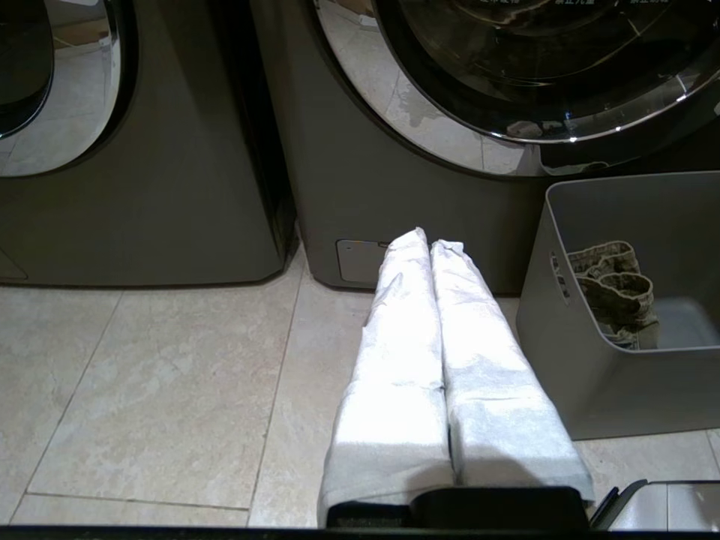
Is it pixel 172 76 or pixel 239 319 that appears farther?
pixel 239 319

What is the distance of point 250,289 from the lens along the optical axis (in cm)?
89.6

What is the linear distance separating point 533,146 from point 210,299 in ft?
1.967

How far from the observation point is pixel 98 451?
0.727 meters

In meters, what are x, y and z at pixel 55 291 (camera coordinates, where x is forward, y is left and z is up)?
(0.916, 0.555, -0.040)

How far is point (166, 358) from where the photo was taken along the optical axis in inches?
32.11

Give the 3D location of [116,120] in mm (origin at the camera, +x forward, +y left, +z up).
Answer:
(616, 298, 183)

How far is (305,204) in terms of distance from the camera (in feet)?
2.408

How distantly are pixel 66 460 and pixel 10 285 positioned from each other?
39.2 cm

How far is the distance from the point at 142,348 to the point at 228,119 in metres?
0.423

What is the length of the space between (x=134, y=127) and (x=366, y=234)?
34.3cm

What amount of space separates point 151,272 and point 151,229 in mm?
112

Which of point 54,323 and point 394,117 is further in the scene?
point 54,323

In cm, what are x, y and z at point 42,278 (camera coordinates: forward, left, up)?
(88.7, 55.9, -1.6)

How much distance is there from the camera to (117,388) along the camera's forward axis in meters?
0.789

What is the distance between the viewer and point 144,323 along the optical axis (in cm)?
86.3

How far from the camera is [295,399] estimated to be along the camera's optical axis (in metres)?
0.758

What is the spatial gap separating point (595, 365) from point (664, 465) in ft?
0.933

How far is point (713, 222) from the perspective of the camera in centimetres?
67.4

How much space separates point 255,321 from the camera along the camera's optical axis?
853 mm
